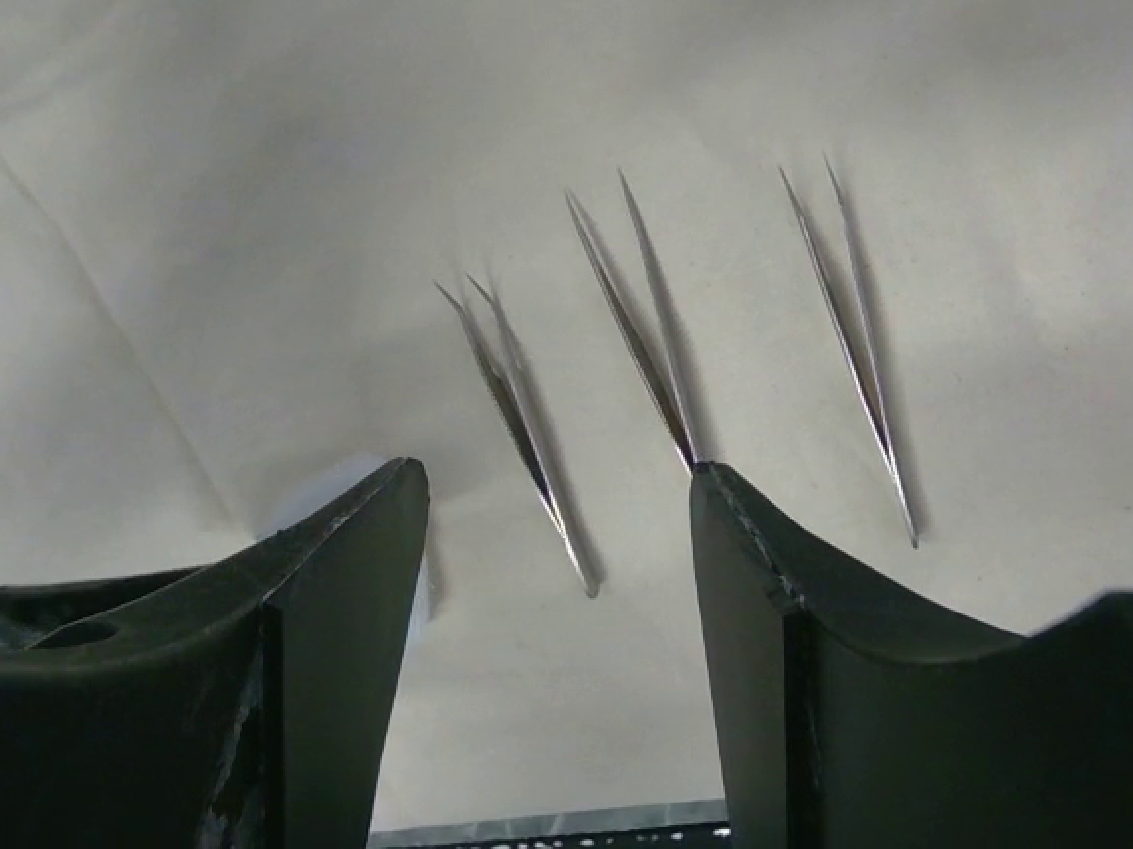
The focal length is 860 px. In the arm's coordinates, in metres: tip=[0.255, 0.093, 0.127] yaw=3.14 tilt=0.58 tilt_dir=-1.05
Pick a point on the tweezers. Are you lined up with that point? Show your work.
Tweezers: pixel (504, 375)
Going straight down, the gripper lands at: (698, 296)
Error right in the picture ≈ -0.062 m
Error up in the picture ≈ -0.031 m
Picture right, in the arm's axes = (cos(yaw), sin(yaw)) = (cos(3.14), sin(3.14)) = (-1.000, 0.002)
Picture up, in the arm's axes = (-sin(yaw), cos(yaw)) = (-0.002, -1.000)
Move = error right · picture right + error up · picture up = -0.062 · (-1.000, 0.002) + (-0.031) · (-0.002, -1.000) = (0.062, 0.031) m
New position = tip + move = (0.255, 0.093) + (0.062, 0.031) = (0.317, 0.124) m
Length of the move = √(0.062² + 0.031²) = 0.069 m
Lined up (within 0.02 m)? 0.069 ≥ 0.02, so no
